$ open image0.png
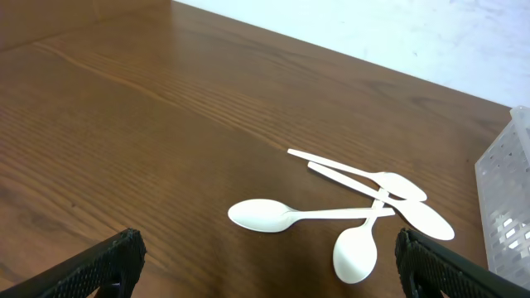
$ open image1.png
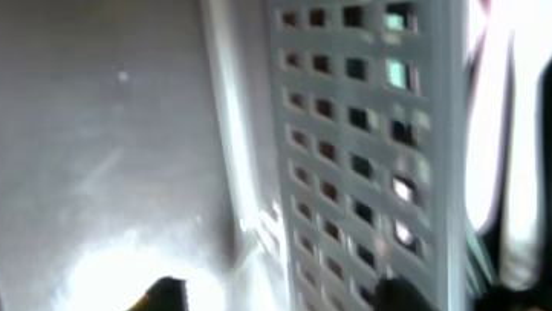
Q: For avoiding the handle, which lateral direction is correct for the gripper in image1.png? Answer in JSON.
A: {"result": "left"}
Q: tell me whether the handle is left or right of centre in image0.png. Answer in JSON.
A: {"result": "right"}
